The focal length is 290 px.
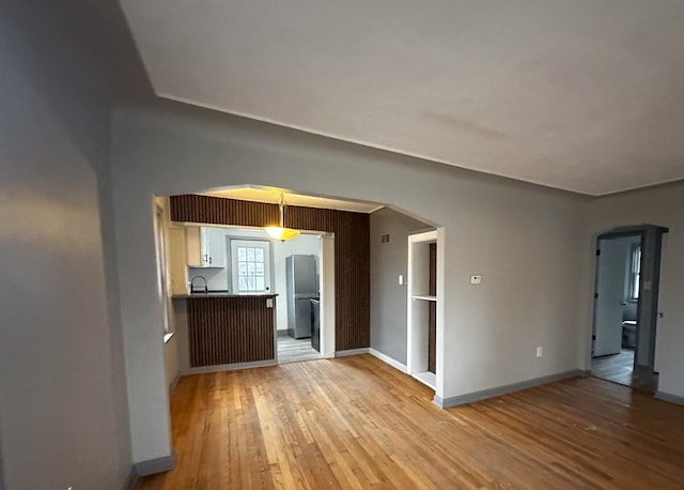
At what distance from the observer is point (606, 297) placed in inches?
202

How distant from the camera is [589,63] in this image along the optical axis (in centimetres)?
133

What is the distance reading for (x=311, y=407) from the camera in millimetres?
3191

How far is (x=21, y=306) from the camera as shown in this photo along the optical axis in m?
0.99

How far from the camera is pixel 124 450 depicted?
195 centimetres

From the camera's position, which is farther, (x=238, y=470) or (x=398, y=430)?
(x=398, y=430)

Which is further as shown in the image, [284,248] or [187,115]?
[284,248]

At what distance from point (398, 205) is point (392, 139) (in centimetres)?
82

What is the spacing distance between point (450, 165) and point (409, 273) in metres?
1.72

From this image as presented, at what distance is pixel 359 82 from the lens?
59.2 inches

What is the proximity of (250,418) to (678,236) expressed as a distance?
5129 millimetres

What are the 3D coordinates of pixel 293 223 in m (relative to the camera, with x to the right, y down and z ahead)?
(-0.78, -0.35, 4.65)

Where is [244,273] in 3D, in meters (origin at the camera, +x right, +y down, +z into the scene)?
(-2.16, 0.62, 6.41)

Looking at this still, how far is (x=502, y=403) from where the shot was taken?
328cm

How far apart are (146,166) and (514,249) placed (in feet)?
12.6

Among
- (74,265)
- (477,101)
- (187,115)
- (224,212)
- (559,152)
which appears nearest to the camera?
(74,265)

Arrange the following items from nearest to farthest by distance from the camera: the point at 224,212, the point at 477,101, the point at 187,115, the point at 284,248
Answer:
the point at 477,101, the point at 187,115, the point at 224,212, the point at 284,248

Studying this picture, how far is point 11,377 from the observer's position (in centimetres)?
91

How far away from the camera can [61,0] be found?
101cm

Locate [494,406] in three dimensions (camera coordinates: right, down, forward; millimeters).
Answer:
(1693, 1789, 3234)

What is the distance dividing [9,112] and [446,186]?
10.2 ft

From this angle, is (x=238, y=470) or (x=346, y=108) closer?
(x=346, y=108)

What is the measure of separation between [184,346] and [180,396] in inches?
31.2
